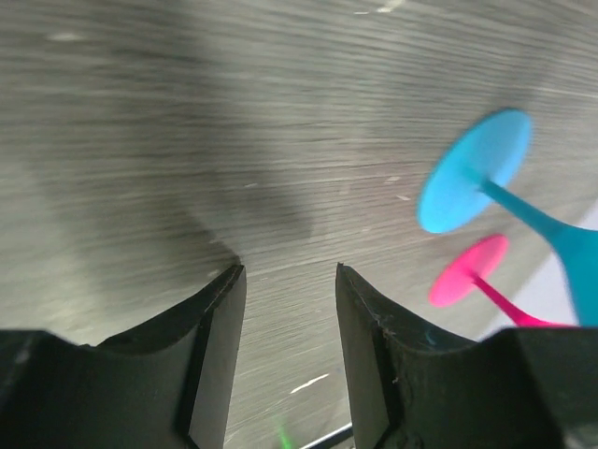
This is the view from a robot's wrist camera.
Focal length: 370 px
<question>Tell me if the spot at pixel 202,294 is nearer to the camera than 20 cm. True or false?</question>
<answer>True</answer>
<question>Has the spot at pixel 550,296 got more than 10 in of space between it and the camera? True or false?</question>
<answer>True</answer>
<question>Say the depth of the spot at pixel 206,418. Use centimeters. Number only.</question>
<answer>8.9</answer>
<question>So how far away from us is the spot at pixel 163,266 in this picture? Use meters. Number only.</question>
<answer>0.129</answer>
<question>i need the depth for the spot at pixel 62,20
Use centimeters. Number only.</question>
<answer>7.3</answer>
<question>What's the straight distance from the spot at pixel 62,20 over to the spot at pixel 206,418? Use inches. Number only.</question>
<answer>3.7</answer>
